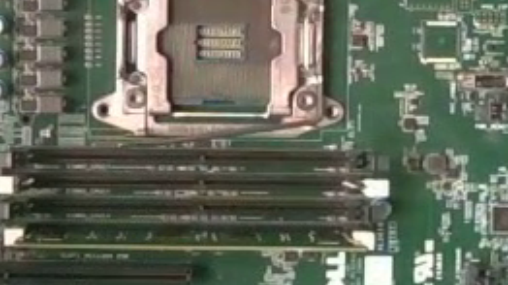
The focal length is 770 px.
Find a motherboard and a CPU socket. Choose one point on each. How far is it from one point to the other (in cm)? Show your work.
Motherboard: pixel (183, 72), depth ~ 31.4 cm
CPU socket: pixel (218, 26), depth ~ 31.5 cm
Difference across the image ~ 2.4 cm
Depth difference = 31.5 - 31.4 = 0.1 cm
Total distance = sqrt(difference across the image**2 + depth difference**2) = sqrt(2.4**2 + 0.1**2) = 2.4 cm
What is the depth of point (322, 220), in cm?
31.6
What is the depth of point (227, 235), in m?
0.32
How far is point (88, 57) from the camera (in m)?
0.32
